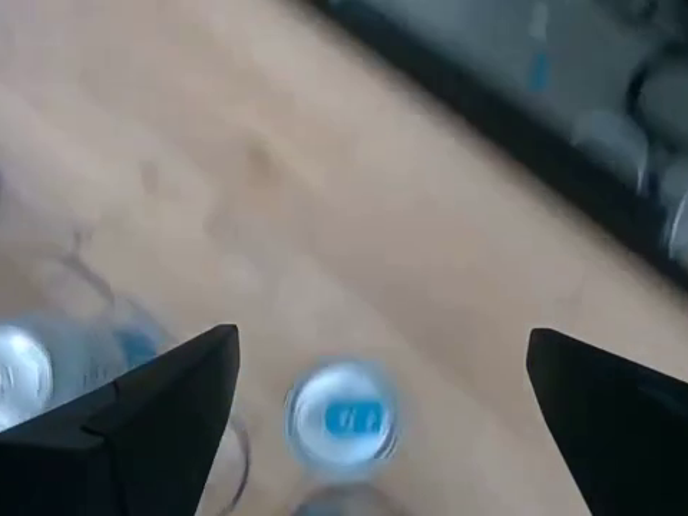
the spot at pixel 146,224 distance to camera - 35cm.
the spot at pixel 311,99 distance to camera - 37cm.
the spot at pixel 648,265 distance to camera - 35cm.
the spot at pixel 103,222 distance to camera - 35cm.
